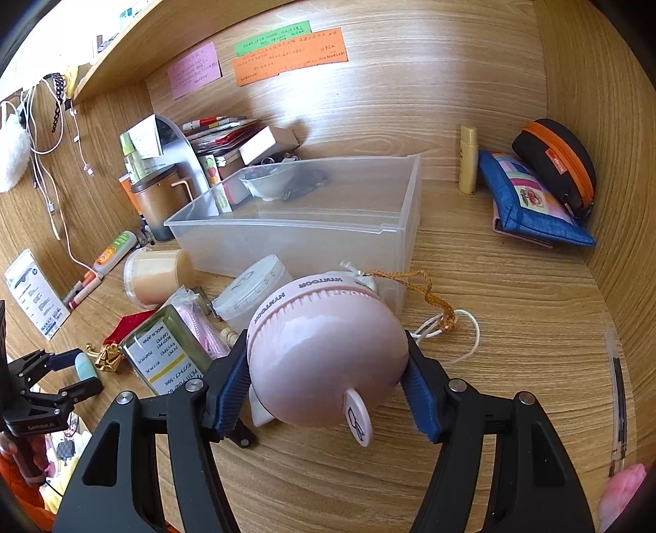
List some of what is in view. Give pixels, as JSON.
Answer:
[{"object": "clear bin", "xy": [402, 213]}]

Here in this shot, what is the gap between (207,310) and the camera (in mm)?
223

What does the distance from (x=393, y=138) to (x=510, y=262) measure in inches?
10.29

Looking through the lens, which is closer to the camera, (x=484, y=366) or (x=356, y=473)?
(x=356, y=473)

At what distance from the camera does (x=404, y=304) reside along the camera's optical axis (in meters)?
0.191

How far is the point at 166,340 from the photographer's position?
0.335 ft

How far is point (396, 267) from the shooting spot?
164mm

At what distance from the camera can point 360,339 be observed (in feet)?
0.255

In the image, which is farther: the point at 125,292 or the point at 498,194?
the point at 125,292

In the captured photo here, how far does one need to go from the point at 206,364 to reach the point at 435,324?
5.67 inches

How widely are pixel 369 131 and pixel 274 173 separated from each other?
0.552ft

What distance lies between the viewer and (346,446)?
12.1 centimetres

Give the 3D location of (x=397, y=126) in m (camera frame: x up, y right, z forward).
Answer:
(0.227, 0.116, 0.337)

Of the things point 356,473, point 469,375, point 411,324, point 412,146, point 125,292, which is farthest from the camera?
point 412,146

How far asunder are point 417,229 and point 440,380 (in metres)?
0.227

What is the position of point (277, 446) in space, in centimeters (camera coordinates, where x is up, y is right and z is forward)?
(-10.6, -2.8, 12.6)

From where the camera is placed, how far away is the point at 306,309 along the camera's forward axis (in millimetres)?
82

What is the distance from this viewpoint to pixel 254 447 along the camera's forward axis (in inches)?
4.97
